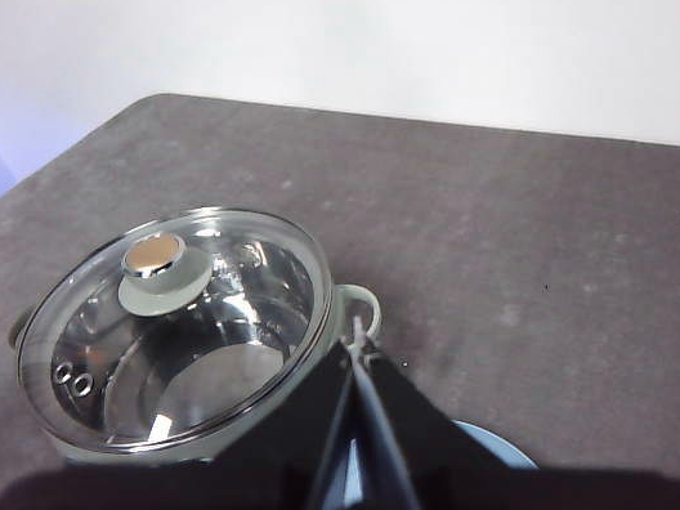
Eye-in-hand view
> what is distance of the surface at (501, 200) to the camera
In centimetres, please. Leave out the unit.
69.0
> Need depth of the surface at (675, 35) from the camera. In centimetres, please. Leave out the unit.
63.9
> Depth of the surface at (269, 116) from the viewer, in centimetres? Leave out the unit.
94.9
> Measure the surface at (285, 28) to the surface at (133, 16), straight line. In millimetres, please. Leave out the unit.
306
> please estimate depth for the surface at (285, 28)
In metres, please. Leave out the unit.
0.878
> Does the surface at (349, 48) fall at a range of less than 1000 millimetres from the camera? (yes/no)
Yes.
